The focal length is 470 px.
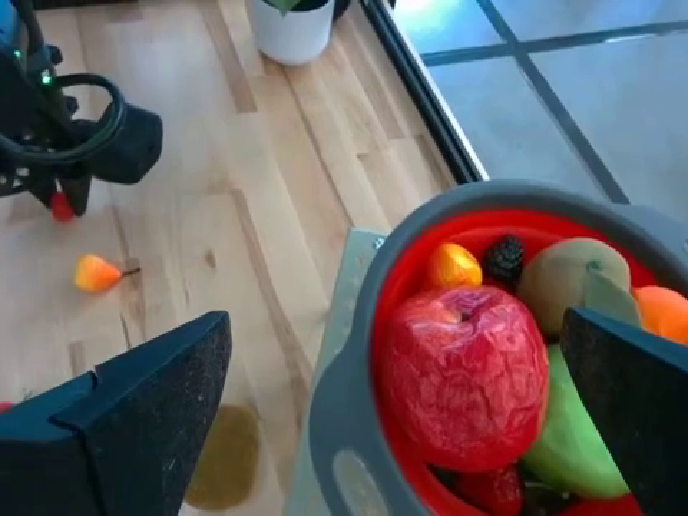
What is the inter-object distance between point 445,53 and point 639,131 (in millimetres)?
841

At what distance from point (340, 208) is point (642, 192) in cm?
163.3

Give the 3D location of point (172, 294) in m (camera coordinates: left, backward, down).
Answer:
(0.151, -0.422, 0.032)

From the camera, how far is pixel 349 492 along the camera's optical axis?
6.99 inches

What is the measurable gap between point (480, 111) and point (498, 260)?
1.634 m

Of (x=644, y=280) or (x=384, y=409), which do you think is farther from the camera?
(x=644, y=280)

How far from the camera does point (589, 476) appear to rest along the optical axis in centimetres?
20.6

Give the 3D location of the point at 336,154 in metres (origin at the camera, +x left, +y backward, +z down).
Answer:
(0.008, -0.513, -0.114)

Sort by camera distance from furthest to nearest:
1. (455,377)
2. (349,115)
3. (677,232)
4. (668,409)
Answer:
1. (349,115)
2. (677,232)
3. (455,377)
4. (668,409)

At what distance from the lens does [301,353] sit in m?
0.413

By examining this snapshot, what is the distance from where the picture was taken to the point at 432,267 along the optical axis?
0.242 metres

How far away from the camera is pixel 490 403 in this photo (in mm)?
174

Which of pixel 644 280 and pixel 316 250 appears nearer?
pixel 644 280

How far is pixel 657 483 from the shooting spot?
78 millimetres

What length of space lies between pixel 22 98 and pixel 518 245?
297mm

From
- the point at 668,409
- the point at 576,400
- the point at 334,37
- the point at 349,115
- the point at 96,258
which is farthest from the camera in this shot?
the point at 334,37

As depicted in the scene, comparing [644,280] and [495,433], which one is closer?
[495,433]

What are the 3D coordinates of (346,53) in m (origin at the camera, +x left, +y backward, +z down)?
(-0.003, -0.584, -0.257)

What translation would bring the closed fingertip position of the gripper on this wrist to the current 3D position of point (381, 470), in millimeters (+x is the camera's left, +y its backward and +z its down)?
(1, -72, 65)

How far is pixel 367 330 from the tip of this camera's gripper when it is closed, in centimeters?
9.6

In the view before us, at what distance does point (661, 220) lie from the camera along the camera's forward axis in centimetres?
25.5

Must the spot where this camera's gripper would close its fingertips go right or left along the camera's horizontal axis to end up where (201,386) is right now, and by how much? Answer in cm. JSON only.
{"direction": "left", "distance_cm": 4.3}

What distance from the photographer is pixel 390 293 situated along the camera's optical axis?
0.743 ft

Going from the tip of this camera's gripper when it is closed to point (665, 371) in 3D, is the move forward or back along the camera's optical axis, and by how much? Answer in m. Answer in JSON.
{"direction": "back", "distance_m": 0.035}

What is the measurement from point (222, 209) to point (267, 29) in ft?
0.701

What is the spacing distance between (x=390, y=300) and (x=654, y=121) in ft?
6.977

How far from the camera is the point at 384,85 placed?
567 millimetres
